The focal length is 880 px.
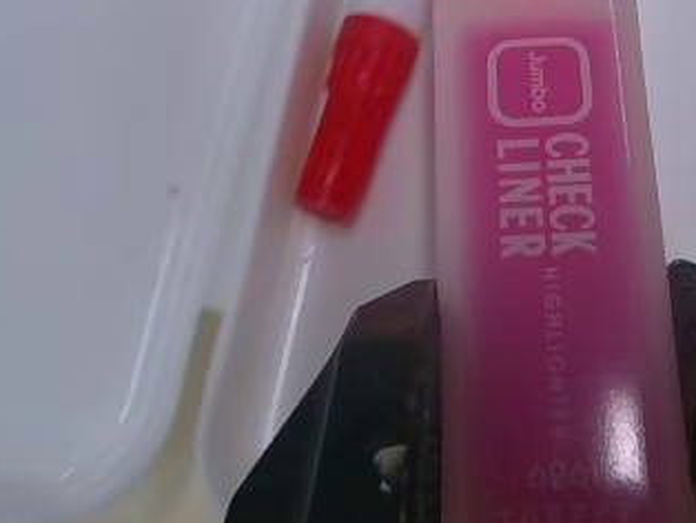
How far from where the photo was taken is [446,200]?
0.092m

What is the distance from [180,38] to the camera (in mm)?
142

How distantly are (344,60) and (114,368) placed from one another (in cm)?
5.6

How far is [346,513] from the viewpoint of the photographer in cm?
6.3

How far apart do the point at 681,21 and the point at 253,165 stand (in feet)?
0.231

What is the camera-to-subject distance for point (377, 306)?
0.089 metres

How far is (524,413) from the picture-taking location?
8.1 centimetres

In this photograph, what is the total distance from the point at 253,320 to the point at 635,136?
0.214 feet

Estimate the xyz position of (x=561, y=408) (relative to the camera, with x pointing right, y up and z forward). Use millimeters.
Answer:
(20, -14, 80)

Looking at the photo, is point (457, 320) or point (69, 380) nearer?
point (457, 320)

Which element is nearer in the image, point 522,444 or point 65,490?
point 522,444

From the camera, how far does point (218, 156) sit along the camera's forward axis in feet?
0.434

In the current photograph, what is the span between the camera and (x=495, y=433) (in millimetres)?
82

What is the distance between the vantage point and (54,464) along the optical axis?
0.126m

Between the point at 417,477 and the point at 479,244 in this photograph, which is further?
the point at 479,244

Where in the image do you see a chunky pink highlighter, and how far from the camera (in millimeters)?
(555, 209), 86 millimeters

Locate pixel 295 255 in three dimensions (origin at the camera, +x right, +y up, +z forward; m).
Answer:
(-0.008, 0.001, 0.137)
